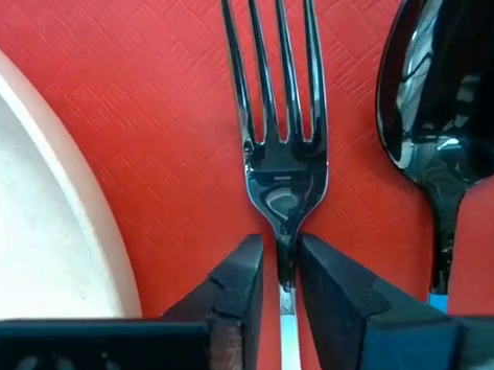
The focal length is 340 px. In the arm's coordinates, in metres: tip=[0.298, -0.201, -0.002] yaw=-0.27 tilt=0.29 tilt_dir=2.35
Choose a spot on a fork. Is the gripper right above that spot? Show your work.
Fork: at (286, 180)
Where the gripper would land: (284, 247)
Gap right in the image ≈ 0.002 m
Gap up in the image ≈ 0.023 m
Image right, in the arm's axes = (cos(yaw), sin(yaw)) = (cos(-0.27), sin(-0.27)) = (0.964, -0.267)
Image up, in the arm's axes = (-sin(yaw), cos(yaw)) = (0.267, 0.964)
Move = gap right × image right + gap up × image up = 0.002 × (0.964, -0.267) + 0.023 × (0.267, 0.964) = (0.008, 0.022) m
New position = tip + move = (0.298, -0.201) + (0.008, 0.022) = (0.306, -0.179) m
Distance to move = √(0.008² + 0.022²) = 0.023 m
Lined up (within 0.02 m)? 0.023 ≥ 0.02, so no
